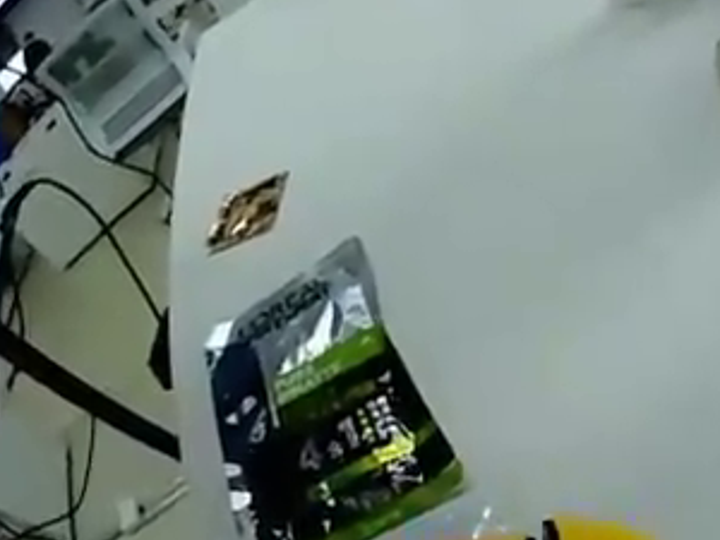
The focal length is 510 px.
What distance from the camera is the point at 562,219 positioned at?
0.23m

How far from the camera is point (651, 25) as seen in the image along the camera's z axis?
12.01 inches

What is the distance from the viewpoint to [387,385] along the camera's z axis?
22.7 cm

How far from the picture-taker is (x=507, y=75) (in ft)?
1.10

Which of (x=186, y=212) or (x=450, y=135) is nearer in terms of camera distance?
(x=450, y=135)

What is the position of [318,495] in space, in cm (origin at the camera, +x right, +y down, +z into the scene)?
(-2.4, 9.8, 21.1)

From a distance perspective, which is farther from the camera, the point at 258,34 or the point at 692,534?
the point at 258,34

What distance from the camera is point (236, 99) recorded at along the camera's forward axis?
0.57m

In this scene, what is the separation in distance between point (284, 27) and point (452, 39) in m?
0.37

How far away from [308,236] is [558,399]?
19.5 centimetres

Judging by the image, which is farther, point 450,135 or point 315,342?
point 450,135

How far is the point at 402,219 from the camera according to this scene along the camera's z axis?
0.29 m

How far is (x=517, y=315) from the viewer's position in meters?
0.22

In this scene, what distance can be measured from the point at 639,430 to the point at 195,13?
228.3 centimetres

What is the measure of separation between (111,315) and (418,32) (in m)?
1.95

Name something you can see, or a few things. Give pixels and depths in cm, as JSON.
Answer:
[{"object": "big rounded white bench", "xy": [548, 171], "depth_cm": 26.0}, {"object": "glossy green-and-black sachet", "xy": [322, 411], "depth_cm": 23.6}]

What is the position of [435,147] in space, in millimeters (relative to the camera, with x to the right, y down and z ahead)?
(46, -79, 320)

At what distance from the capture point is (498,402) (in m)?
0.20
